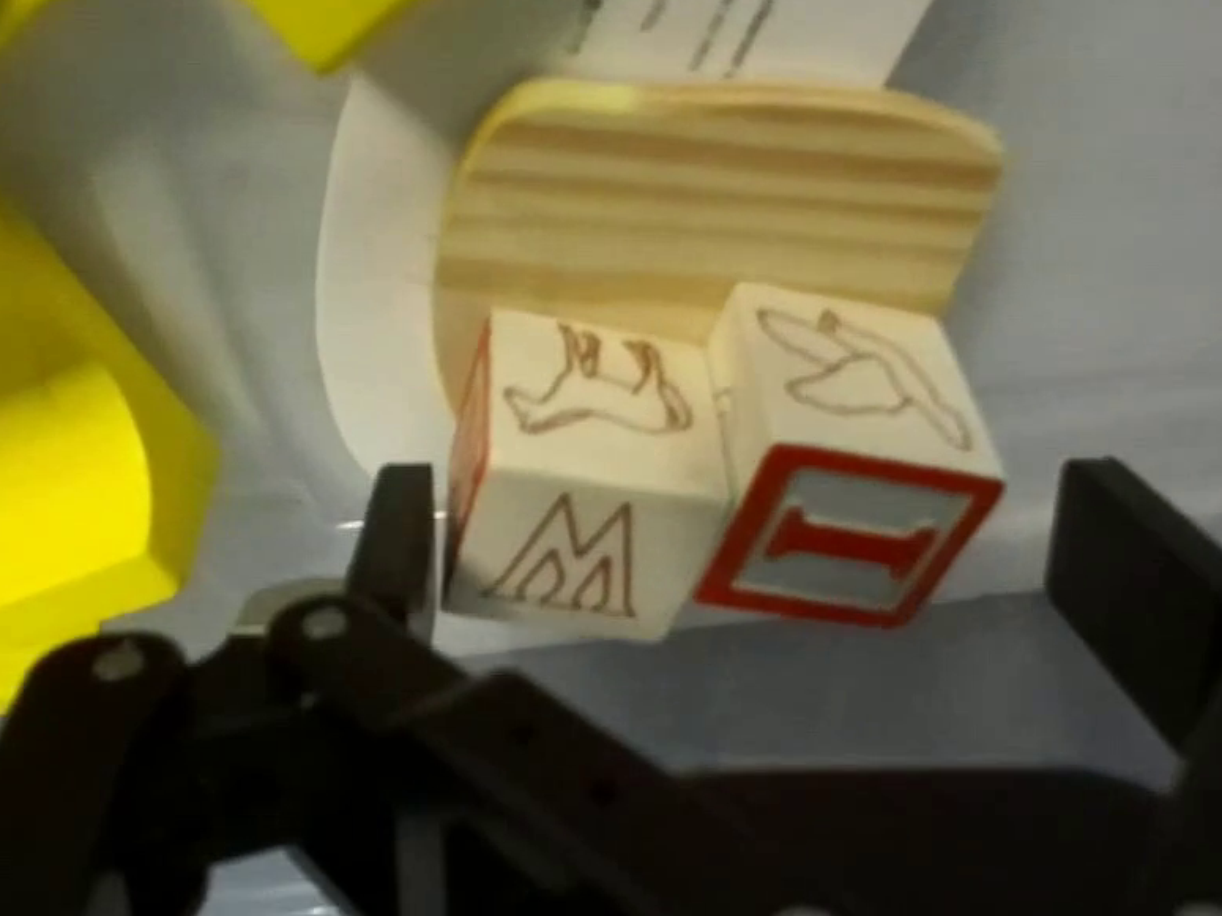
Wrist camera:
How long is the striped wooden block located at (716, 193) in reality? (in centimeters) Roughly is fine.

I'd put the striped wooden block located at (716, 193) at 7 cm.

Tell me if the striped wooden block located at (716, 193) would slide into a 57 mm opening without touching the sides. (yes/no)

yes

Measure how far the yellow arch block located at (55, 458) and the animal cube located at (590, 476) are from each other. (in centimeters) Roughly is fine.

Straight line: 8 cm.

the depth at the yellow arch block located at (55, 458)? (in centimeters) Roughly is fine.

16 cm, roughly.

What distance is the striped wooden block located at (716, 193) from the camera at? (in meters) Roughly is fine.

Approximately 0.14 m.

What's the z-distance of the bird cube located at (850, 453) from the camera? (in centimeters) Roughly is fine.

Roughly 13 cm.

